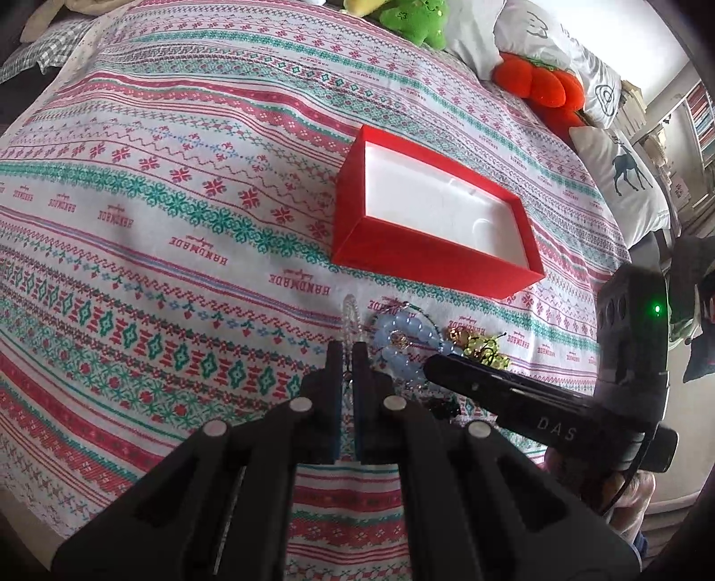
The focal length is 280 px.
estimated 3D distance, the surface at [391, 361] to the surface at [352, 120] (centimeters): 22.6
the surface at [168, 351] distance to camera (centimeters): 12.8
the surface at [391, 361] distance to camera (centimeters): 17.9
the surface at [158, 253] distance from viewpoint (centimeters): 13.9
sensor-to-surface at [401, 264] distance (centimeters): 18.3
foreground pick, the surface at [545, 320] vs the surface at [555, 446]: surface at [555, 446]
the surface at [352, 120] depth from viewpoint (centimeters): 24.3
